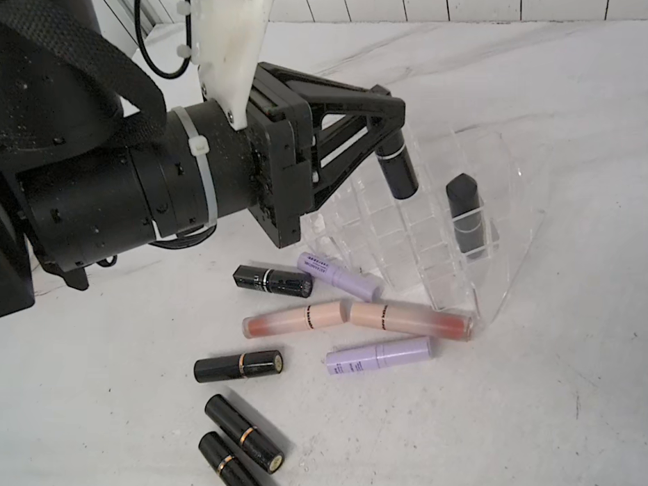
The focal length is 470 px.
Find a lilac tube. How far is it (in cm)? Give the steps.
Position in the image: (375, 357)
Opposite edges: (326, 365), (432, 347)
Apparent size = √((432 − 326)² + (365 − 347)²) = 108 px
Real size ≈ 8.2 cm
Depth = focal length × real size / apparent size = 470 × 8.2 / 108 = 35.7 cm
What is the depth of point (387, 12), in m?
0.55
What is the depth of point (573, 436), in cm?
29.6
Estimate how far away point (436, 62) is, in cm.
48.0
